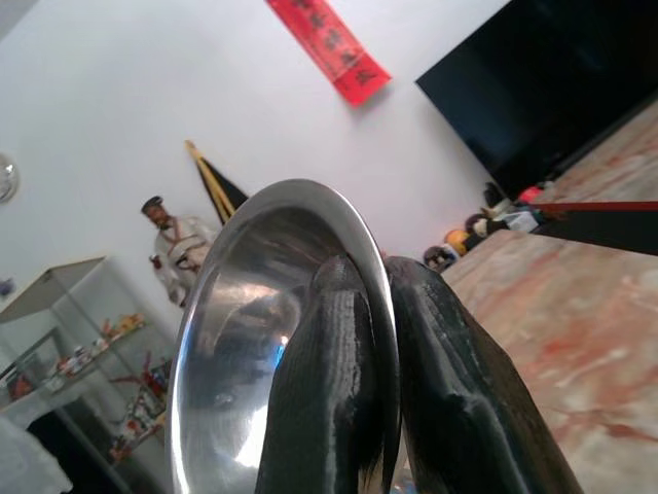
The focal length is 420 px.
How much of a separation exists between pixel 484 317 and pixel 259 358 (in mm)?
592

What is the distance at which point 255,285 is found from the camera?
174mm

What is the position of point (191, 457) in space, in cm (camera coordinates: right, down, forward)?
(-4.9, 7.7, 14.8)

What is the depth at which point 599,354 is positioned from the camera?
0.420 m

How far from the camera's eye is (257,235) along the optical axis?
0.162 meters

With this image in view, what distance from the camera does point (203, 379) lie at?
16.6 cm

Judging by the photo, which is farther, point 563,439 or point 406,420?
point 563,439

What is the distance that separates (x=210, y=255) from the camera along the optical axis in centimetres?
18.2

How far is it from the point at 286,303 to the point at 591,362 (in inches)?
15.29

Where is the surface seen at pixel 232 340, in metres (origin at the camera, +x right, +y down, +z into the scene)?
(-0.040, 0.041, 0.173)

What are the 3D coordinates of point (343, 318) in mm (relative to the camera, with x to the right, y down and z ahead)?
(3, 13, 69)

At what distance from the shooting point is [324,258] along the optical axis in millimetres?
145

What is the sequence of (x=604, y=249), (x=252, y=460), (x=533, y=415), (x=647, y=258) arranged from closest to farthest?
(x=533, y=415), (x=252, y=460), (x=647, y=258), (x=604, y=249)

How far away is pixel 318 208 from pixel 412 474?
69 mm

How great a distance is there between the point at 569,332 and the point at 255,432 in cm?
44.8

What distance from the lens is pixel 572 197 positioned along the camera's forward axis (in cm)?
90.6

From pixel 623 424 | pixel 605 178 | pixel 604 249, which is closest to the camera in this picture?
pixel 623 424

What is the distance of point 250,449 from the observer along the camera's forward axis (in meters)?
0.158

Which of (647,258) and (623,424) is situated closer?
(623,424)

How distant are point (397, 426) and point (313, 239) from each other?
79mm

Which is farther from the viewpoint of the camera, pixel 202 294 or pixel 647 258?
pixel 647 258

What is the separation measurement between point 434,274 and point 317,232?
5.4 centimetres

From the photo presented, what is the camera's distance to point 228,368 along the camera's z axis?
16.9 centimetres
